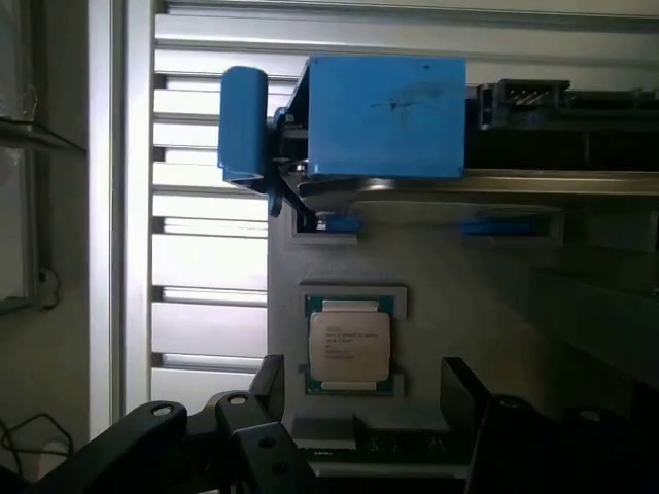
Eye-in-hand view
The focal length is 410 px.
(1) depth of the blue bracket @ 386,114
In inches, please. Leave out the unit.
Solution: 2.6
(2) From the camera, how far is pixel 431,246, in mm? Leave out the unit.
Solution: 220
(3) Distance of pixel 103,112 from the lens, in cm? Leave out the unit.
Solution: 22.3
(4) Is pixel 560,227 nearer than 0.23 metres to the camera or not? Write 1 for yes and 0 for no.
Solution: 1
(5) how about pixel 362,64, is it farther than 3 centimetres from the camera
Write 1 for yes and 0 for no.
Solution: 1
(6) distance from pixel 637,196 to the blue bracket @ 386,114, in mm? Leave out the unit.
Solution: 53
